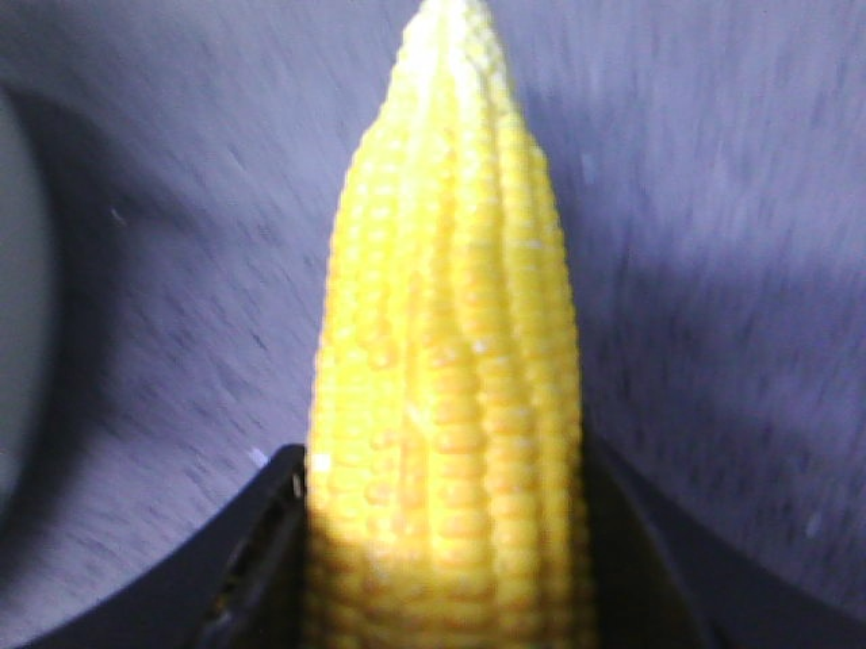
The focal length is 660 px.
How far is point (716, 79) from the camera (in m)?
0.191
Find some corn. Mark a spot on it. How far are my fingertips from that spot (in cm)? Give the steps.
Where the fingertips would meet: at (445, 491), depth ≈ 11.7 cm
Corn: at (447, 500), depth ≈ 8.3 cm
Forward = object depth − fingertip depth = 8.3 − 11.7 = -3.4 cm
Right of the fingertips ≈ -0.1 cm
Down from the fingertips ≈ -0.8 cm
Total distance = √(forward² + right² + down²) = √((-3.4)² + (-0.1)² + (-0.8)²) = 3.5 cm
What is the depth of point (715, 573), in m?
0.072
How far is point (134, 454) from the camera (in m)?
0.205
